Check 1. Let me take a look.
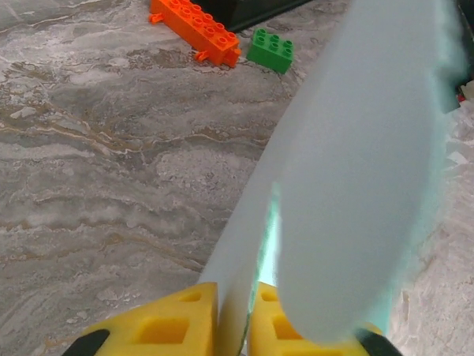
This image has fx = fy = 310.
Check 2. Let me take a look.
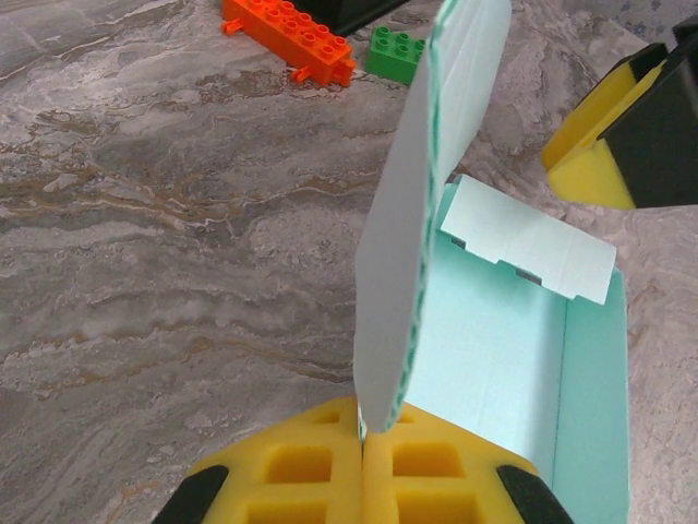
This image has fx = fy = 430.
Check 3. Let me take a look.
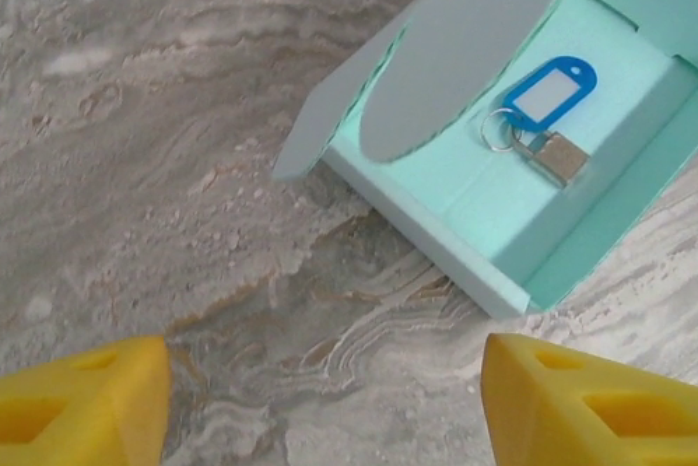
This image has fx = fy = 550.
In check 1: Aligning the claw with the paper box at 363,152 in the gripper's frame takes 0.024 m right and 0.052 m up.
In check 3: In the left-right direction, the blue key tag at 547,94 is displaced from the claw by 0.097 m right.
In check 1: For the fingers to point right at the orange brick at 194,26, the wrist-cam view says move up.
